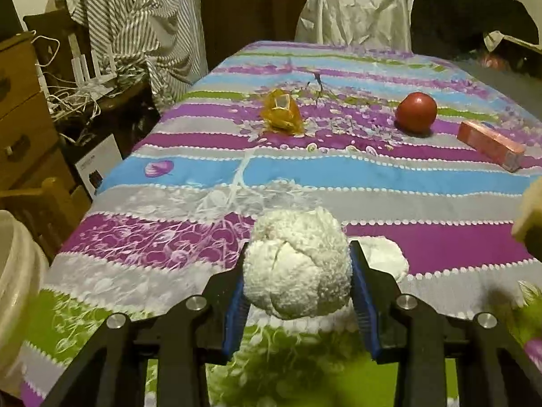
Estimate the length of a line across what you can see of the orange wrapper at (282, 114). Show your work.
Physical size ≈ 5.9 cm
Opposite edges: (265, 123), (298, 106)
Size in the image = √((298 − 265)² + (123 − 106)²) = 37 px
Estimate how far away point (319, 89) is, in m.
0.58
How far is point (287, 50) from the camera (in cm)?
94.9
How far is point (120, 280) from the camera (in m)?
0.18
